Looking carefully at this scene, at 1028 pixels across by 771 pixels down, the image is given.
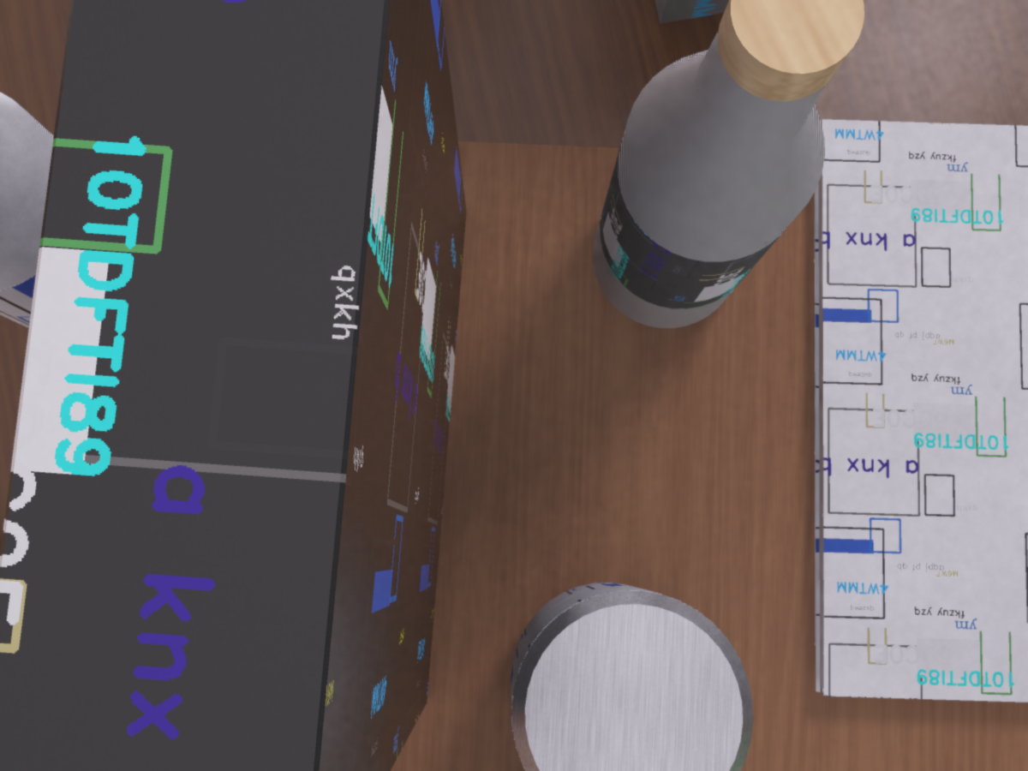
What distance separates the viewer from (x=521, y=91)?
1.690ft

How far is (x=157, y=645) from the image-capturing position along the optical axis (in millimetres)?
195

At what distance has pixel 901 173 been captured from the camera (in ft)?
1.626

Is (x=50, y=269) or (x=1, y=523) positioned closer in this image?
(x=50, y=269)

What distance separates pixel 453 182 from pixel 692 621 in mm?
163

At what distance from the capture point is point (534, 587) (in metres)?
0.486

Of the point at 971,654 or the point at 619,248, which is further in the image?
the point at 971,654

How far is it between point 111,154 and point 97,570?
0.226 feet

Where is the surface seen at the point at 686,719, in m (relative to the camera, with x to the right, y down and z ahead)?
(0.052, 0.101, 0.372)

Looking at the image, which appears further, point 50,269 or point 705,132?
point 705,132

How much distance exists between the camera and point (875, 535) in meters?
0.476

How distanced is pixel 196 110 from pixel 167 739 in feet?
0.337

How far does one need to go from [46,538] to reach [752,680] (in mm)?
343

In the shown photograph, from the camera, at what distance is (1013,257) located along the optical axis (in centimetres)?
49.1

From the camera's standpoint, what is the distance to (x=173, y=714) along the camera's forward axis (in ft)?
0.635

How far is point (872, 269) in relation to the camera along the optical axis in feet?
1.608

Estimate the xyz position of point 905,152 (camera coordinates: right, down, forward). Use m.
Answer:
(0.158, -0.094, 0.497)
